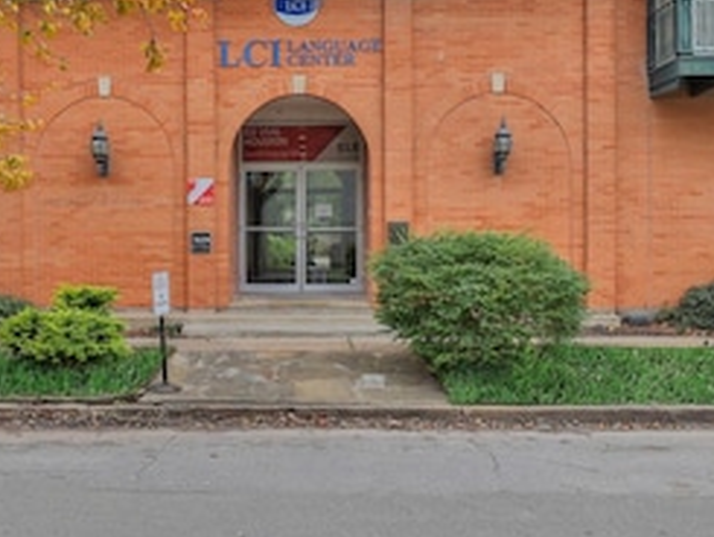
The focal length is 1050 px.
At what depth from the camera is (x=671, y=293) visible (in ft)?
54.2

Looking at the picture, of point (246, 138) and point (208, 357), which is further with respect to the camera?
point (246, 138)

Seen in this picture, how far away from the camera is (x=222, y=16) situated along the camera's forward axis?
1609cm

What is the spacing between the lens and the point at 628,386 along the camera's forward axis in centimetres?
1059

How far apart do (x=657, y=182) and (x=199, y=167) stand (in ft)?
23.1

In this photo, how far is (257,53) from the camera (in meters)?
16.2

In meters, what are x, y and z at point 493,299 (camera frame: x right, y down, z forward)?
(1.35, 0.31, 10.66)

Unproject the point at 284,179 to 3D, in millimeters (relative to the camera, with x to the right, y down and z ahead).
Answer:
(-1266, -1516, 17864)

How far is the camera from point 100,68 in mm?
15983

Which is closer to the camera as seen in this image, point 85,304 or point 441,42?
point 85,304

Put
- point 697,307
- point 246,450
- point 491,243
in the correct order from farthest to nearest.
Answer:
point 697,307 > point 491,243 > point 246,450

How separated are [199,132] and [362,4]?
3.21 metres

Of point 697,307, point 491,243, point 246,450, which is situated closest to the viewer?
point 246,450

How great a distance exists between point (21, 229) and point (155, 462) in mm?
9209

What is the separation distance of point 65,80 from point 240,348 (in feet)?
19.0

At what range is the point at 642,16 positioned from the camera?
16.5 metres

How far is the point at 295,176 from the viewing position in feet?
58.6

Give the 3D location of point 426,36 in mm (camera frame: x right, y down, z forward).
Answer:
(1054, -3572, 16278)

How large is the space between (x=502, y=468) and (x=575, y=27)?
402 inches

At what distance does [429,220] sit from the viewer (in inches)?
642

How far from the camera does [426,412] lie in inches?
389

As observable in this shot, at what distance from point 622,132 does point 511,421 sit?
801cm

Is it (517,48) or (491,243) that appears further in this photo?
(517,48)
